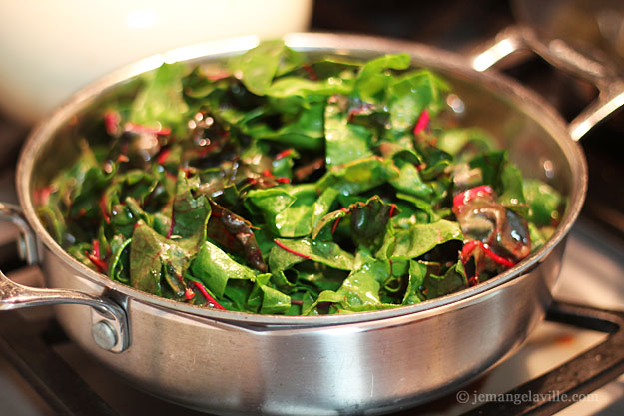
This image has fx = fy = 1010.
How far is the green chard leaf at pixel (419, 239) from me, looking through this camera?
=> approximately 434 mm
